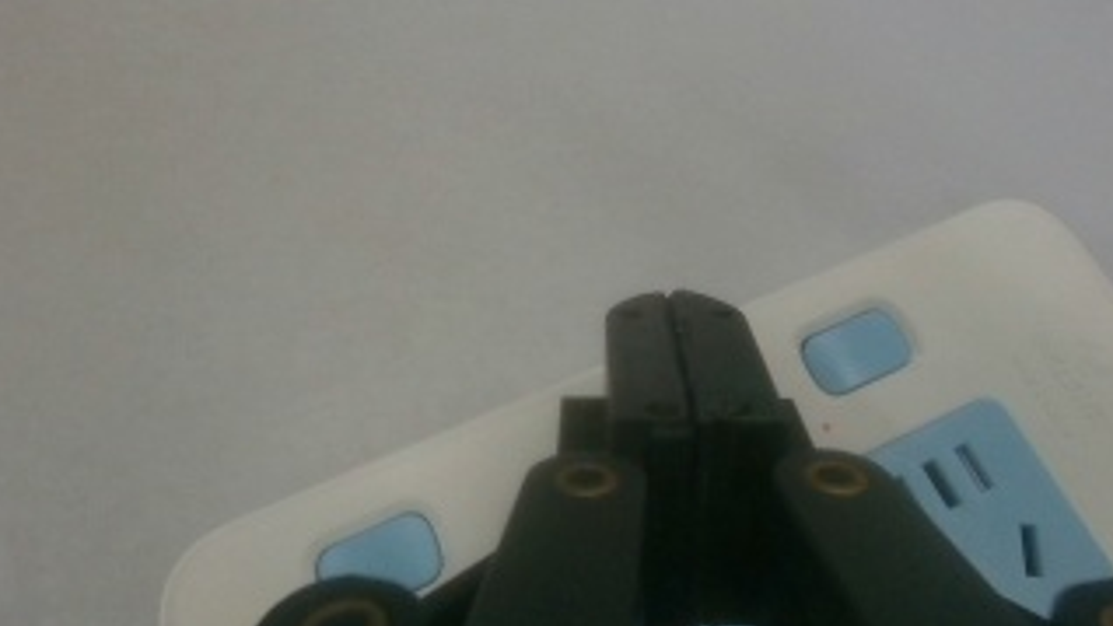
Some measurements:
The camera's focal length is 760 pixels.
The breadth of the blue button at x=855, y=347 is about 11 mm.
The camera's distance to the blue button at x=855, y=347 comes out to 129 mm.
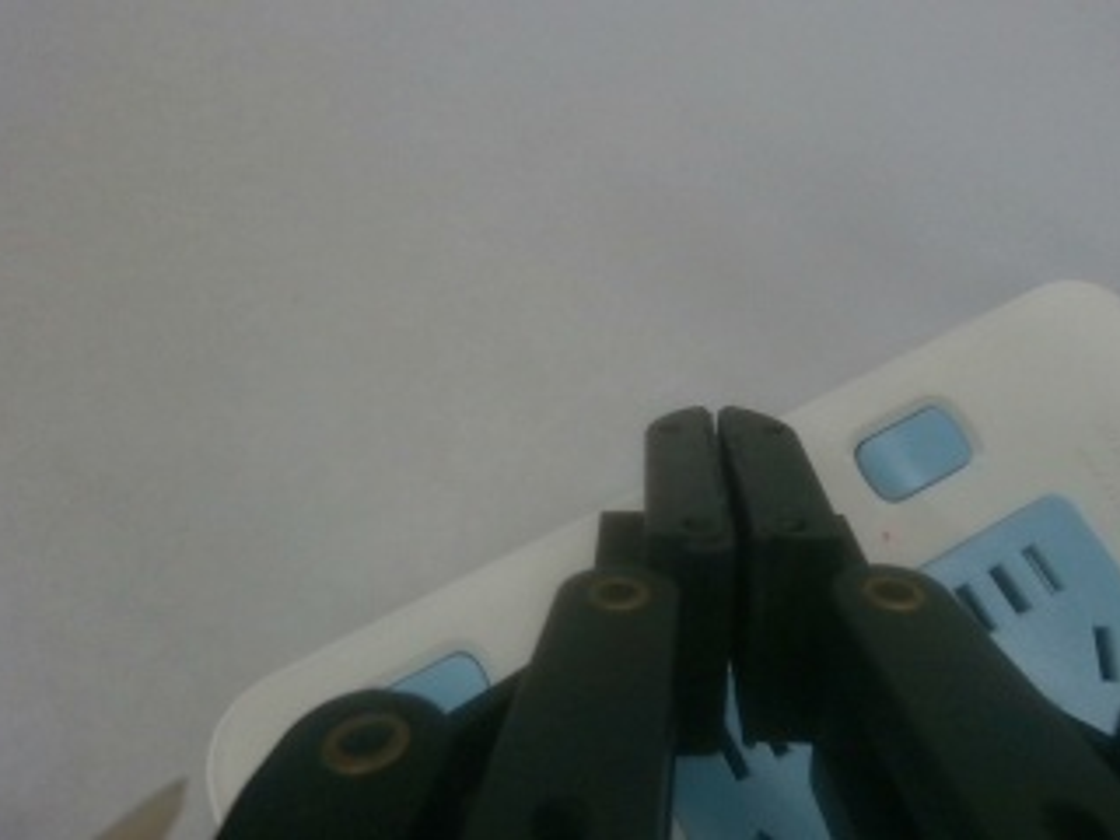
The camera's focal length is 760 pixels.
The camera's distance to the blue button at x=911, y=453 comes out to 123 mm.
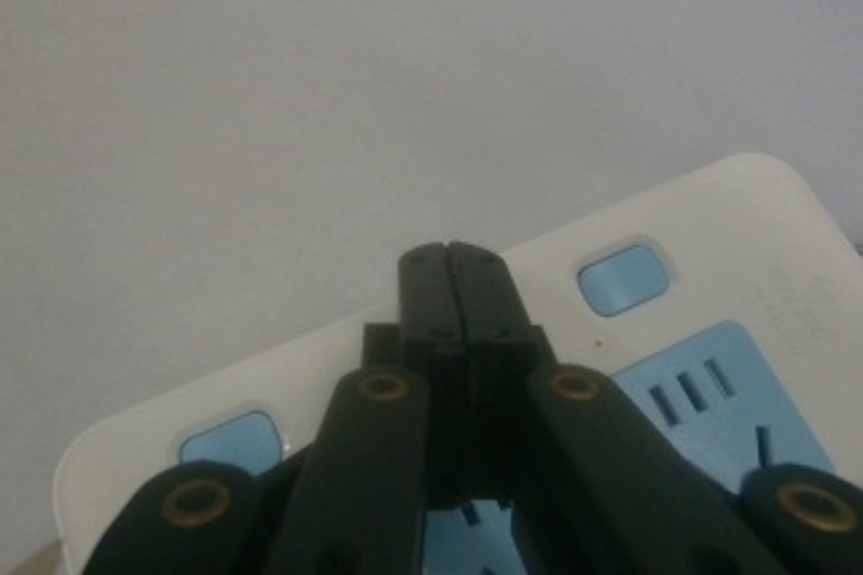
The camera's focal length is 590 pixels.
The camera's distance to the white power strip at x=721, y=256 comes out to 121 mm.
